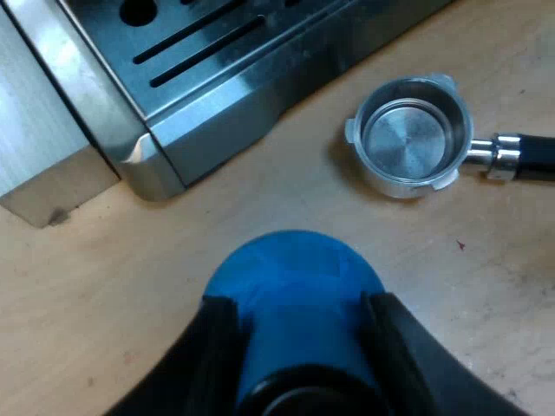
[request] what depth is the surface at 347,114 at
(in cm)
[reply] 31.6 cm
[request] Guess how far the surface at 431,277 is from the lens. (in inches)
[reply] 11.4 in
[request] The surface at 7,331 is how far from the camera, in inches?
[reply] 11.0 in
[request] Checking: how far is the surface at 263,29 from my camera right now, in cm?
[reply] 26.6 cm
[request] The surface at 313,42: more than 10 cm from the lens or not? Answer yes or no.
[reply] yes
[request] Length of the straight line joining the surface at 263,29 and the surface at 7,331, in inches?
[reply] 8.1 in
